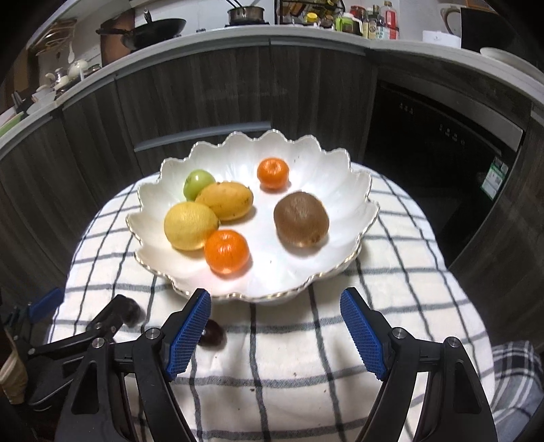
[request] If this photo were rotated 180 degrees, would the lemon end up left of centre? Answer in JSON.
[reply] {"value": "no"}
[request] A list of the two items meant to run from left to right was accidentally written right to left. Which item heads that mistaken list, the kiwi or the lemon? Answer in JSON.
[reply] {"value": "the kiwi"}
